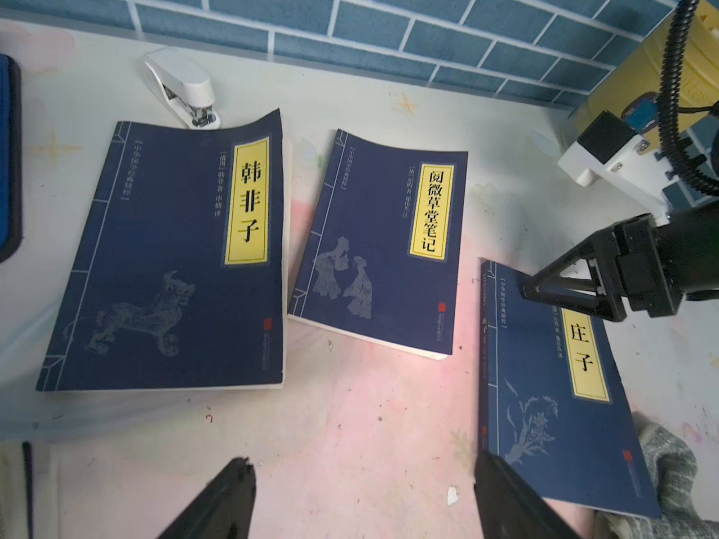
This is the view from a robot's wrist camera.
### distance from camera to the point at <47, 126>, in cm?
About 22.3 cm.

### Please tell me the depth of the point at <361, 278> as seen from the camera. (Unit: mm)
About 240 mm.

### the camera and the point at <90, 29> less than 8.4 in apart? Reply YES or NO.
NO.

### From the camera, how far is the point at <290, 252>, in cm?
About 24.1 cm.

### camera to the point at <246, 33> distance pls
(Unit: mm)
About 326 mm.

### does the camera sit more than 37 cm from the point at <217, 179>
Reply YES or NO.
NO.

